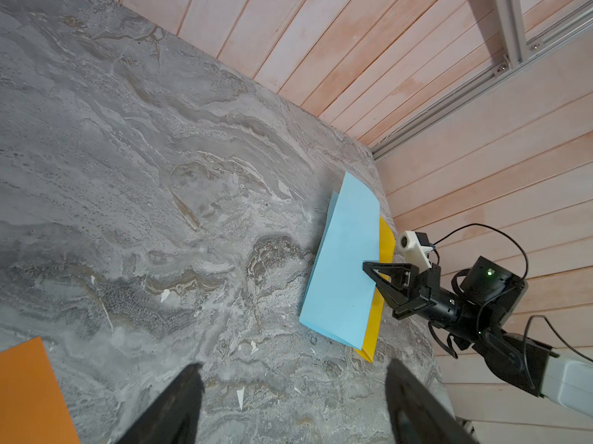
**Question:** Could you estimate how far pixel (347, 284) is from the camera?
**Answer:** That's 412 millimeters.

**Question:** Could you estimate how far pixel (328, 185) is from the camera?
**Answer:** That's 539 millimeters.

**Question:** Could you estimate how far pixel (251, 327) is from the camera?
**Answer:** That's 307 millimeters.

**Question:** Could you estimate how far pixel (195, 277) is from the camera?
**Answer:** That's 282 millimeters.

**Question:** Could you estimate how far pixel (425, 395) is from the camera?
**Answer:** That's 74 millimeters.

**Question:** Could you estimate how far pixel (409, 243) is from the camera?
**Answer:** That's 448 millimeters.

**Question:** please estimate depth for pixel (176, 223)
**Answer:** Maybe 289 millimeters.

